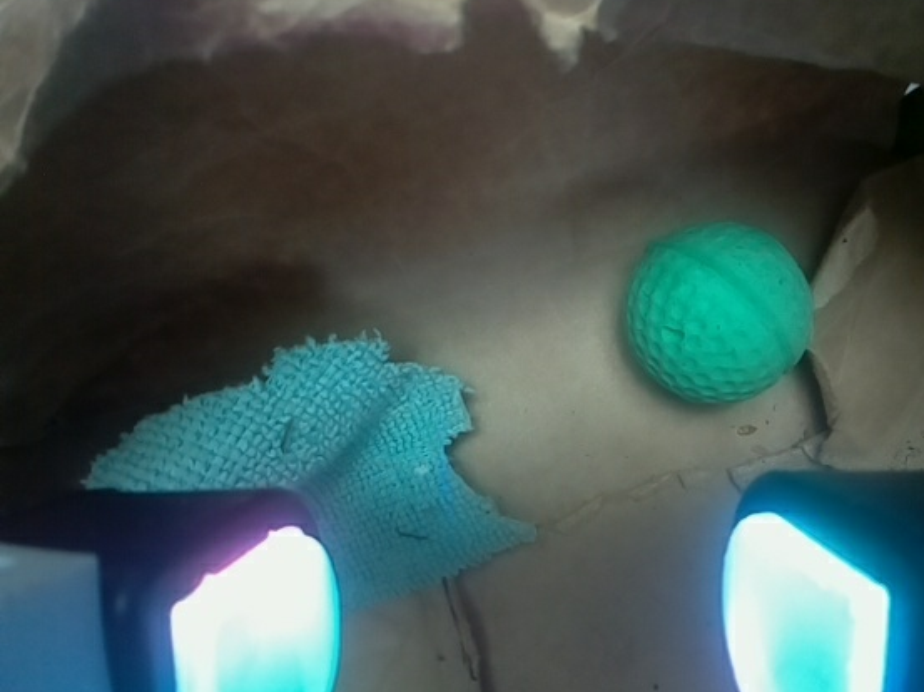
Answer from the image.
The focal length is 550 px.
**Compared to 0.9 inches, is the green ball wider?
1) No
2) Yes**
2) Yes

**What's the depth of the teal woven cloth in this frame?
1) 4.6 inches
2) 9.6 inches**
1) 4.6 inches

